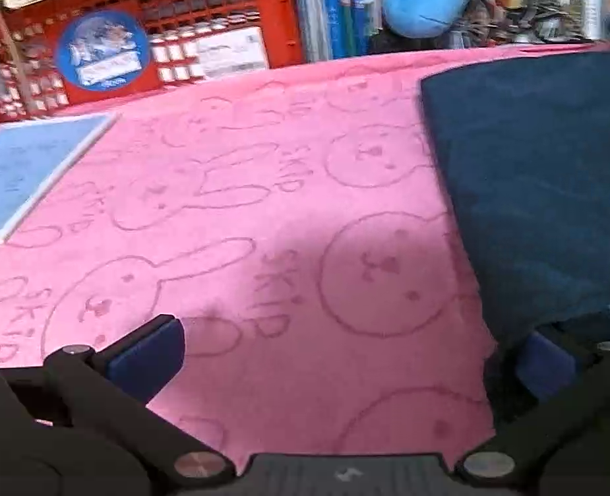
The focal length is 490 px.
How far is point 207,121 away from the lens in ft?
1.160

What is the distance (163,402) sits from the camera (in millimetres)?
168

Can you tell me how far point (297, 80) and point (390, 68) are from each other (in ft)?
0.243

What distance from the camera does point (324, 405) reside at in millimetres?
156

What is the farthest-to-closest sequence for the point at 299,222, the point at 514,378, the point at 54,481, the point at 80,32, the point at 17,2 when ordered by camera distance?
the point at 80,32 > the point at 17,2 > the point at 299,222 > the point at 514,378 > the point at 54,481

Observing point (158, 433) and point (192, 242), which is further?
point (192, 242)

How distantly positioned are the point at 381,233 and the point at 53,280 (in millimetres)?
171

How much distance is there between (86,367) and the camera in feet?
0.295

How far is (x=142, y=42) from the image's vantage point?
38.6 centimetres

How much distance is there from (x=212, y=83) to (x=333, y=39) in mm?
108

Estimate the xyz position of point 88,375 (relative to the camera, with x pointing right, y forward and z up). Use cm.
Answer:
(-4.2, 8.7, -2.5)

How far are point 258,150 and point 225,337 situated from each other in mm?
148

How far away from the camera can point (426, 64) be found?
355 millimetres

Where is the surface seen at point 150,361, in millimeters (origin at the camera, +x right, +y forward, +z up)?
(-40, 120, -29)

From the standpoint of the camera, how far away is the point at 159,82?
1.340ft

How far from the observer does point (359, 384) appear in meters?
0.160

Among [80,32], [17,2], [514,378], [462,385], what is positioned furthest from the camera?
[80,32]

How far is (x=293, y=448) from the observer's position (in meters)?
0.146

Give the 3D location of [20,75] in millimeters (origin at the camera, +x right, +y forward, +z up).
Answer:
(-288, 411, 163)

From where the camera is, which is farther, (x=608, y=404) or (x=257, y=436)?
(x=257, y=436)

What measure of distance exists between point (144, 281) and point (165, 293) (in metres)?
0.017

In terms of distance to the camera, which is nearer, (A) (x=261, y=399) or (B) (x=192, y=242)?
(A) (x=261, y=399)

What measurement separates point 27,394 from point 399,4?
350mm
